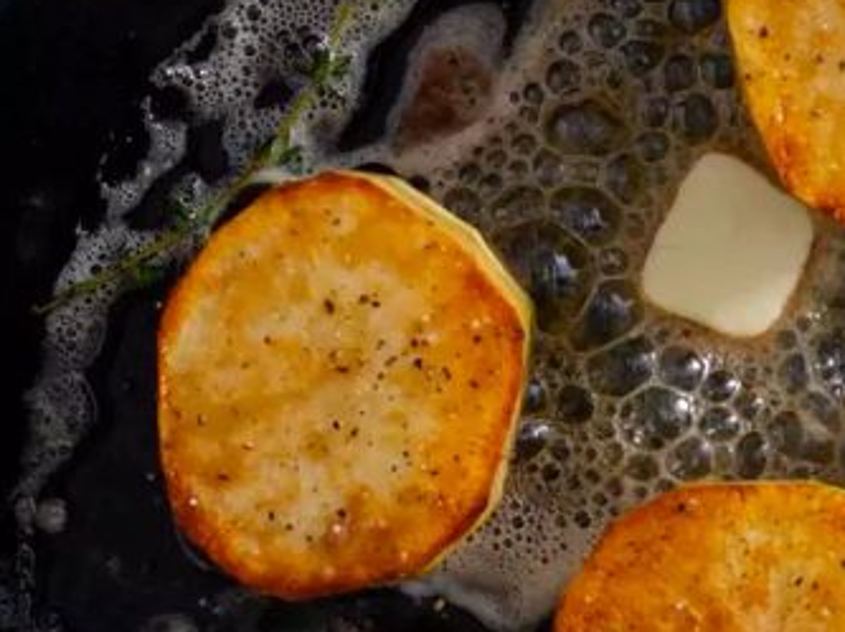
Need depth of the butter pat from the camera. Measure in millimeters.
437 millimeters
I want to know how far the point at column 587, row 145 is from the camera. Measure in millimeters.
444 millimeters
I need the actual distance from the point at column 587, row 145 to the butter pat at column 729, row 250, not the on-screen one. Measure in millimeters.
28 millimeters
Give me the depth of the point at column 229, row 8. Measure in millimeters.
445 millimeters
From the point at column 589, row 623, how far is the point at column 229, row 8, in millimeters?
112 millimeters
